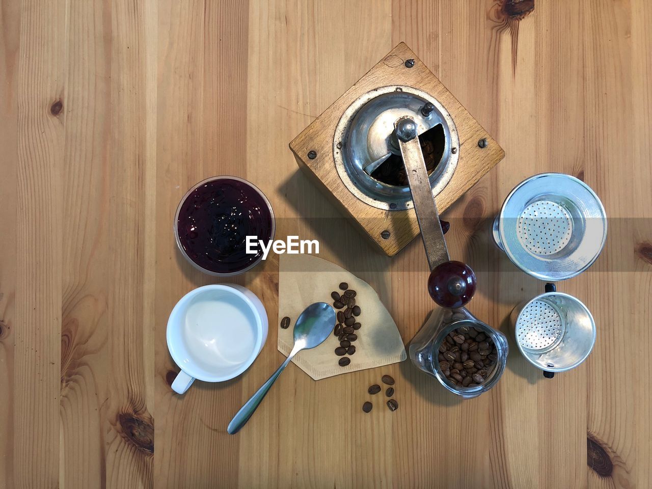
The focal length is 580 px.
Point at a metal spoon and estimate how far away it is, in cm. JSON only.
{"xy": [303, 340], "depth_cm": 48.3}
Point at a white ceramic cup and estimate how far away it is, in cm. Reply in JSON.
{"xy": [215, 333], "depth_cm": 47.8}
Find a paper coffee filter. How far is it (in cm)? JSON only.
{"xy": [319, 288], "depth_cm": 49.4}
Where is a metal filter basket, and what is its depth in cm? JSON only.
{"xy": [551, 227], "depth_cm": 47.7}
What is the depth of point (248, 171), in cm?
49.6
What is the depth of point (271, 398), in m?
0.492
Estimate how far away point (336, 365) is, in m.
0.490
